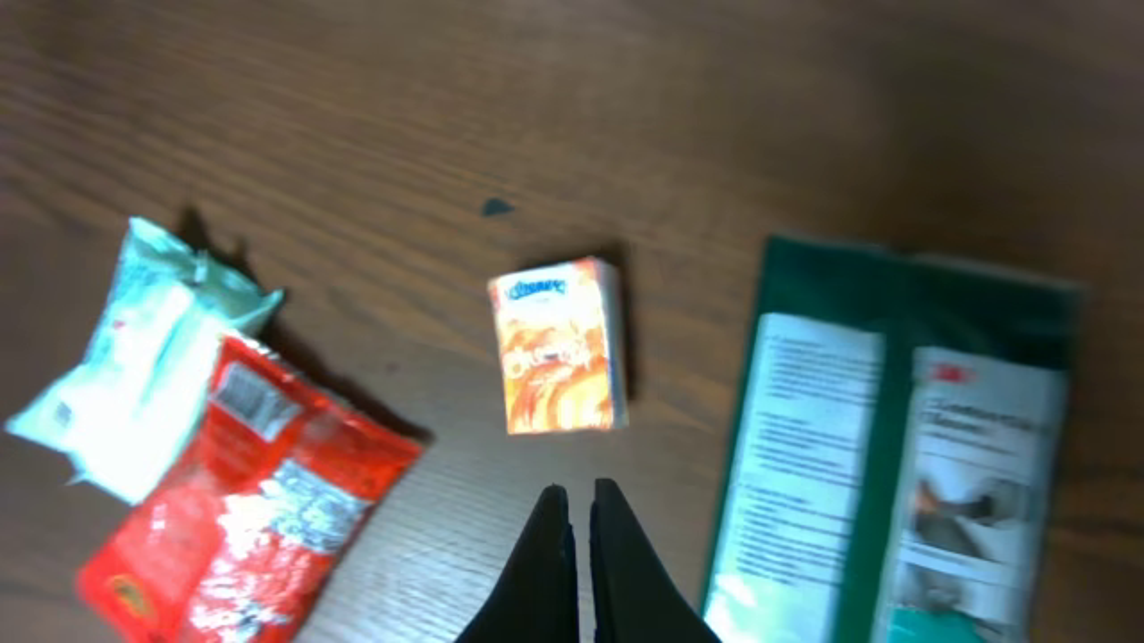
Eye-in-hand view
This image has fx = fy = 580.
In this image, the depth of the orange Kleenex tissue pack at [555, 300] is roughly 10.3 inches.
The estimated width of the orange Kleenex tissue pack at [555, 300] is 2.1 inches.
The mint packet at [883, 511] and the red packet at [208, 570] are 11.8 inches apart.
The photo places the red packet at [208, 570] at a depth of 10.2 inches.
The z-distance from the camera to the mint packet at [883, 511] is 9.9 inches.
